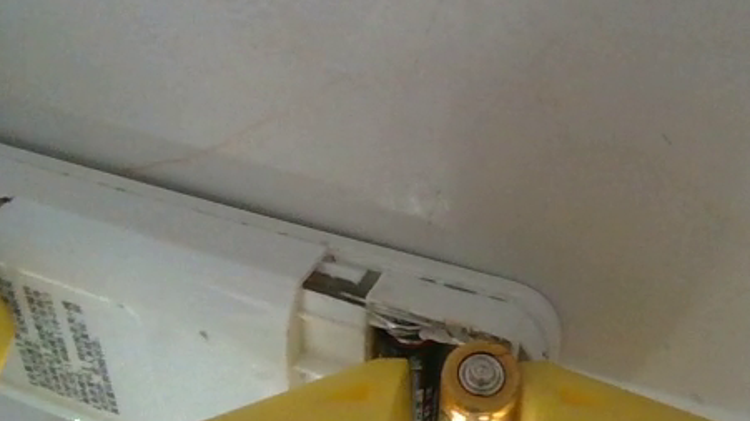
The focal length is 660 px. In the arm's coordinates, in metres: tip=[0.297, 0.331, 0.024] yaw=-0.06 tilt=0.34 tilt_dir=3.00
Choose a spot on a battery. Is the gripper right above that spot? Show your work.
Battery: at (479, 376)
Going straight down, the gripper lands at: (465, 390)
Error right in the picture ≈ 0.004 m
Error up in the picture ≈ 0.008 m
Picture right, in the arm's axes = (cos(yaw), sin(yaw)) = (cos(-0.06), sin(-0.06)) = (0.998, -0.060)
Picture up, in the arm's axes = (-sin(yaw), cos(yaw)) = (0.060, 0.998)
Move = error right × picture right + error up × picture up = 0.004 × (0.998, -0.060) + 0.008 × (0.060, 0.998) = (0.004, 0.008) m
Target = tip + move = (0.297, 0.331) + (0.004, 0.008) = (0.301, 0.339) m
Length of the move = √(0.004² + 0.008²) = 0.009 m
Lined up (within 0.02 m)? 0.009 < 0.02, so yes
